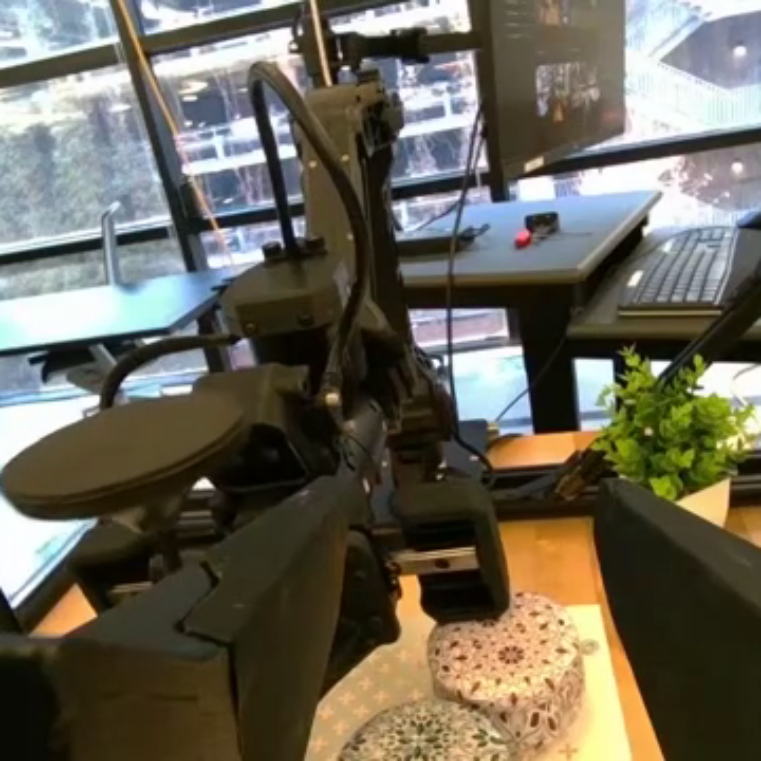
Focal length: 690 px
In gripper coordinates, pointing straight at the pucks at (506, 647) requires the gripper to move down.
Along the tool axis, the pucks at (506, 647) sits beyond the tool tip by 13.0 cm.
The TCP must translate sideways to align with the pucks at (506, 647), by 3.1 cm to the right.
